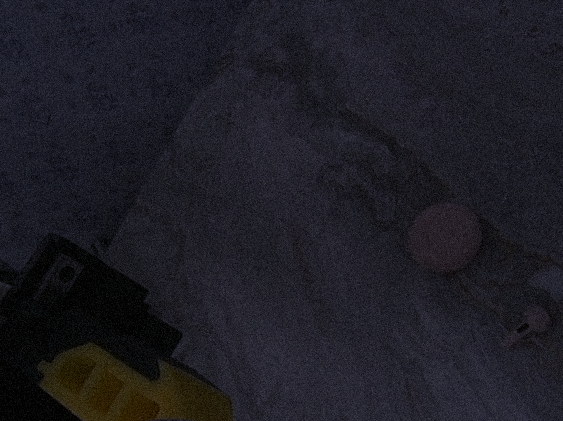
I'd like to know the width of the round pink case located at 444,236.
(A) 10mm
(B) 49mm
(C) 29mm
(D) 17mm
B
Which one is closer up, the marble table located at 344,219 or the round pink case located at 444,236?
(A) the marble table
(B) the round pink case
B
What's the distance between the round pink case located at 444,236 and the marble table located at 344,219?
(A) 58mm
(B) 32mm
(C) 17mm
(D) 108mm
D
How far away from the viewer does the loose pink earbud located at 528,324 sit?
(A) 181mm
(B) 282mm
B
